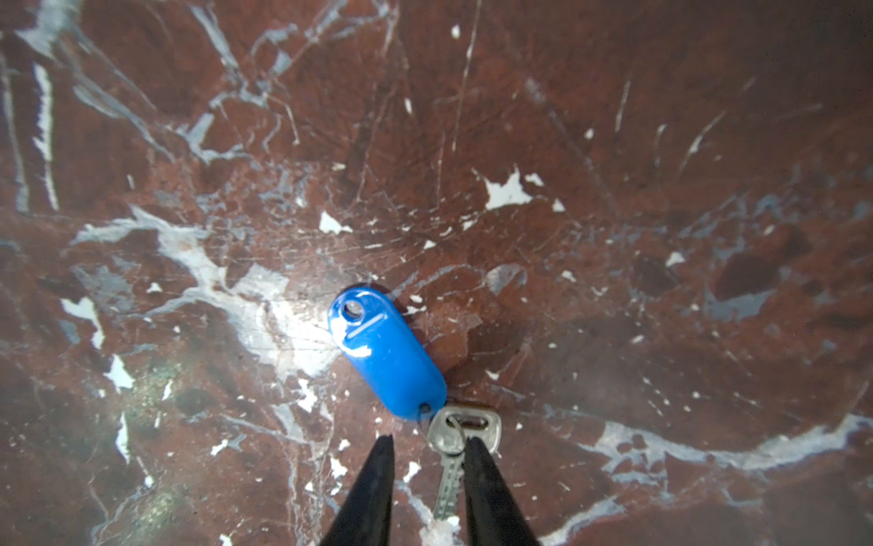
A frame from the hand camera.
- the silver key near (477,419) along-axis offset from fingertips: 0.5 inches.
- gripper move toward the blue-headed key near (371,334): Left 0.6 inches, up 1.2 inches and forward 0.6 inches.
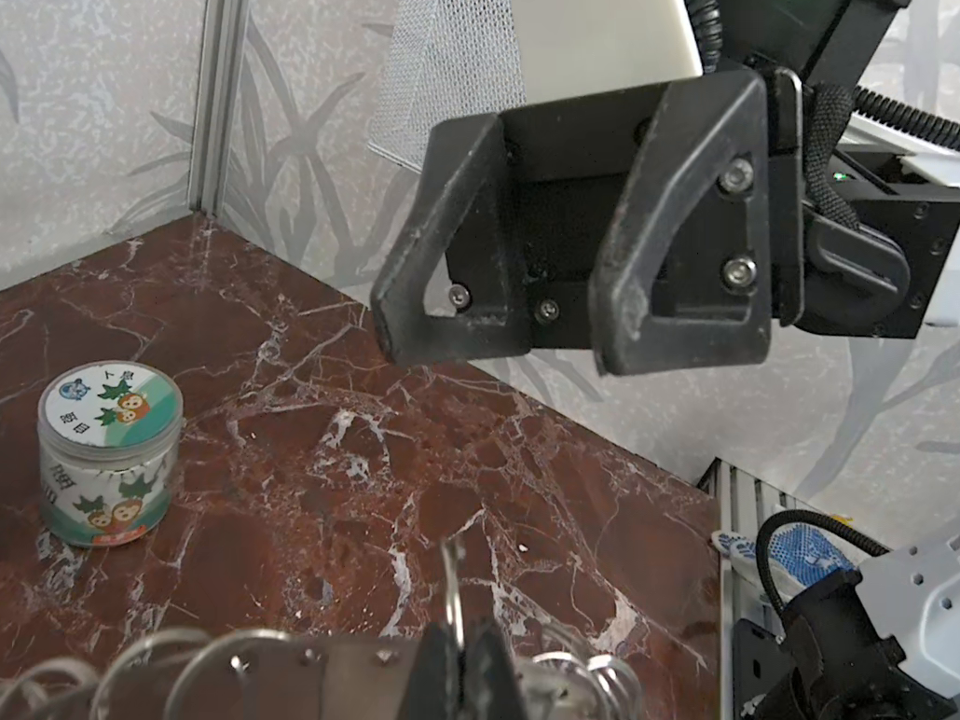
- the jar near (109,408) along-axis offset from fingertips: 11.0 inches.
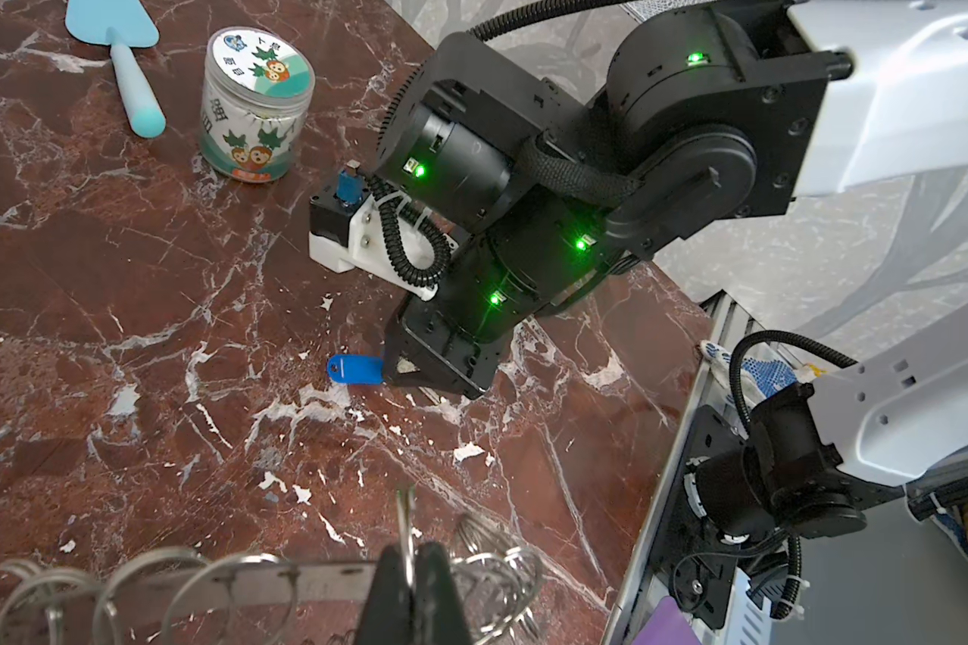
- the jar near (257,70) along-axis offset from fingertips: 14.4 inches.
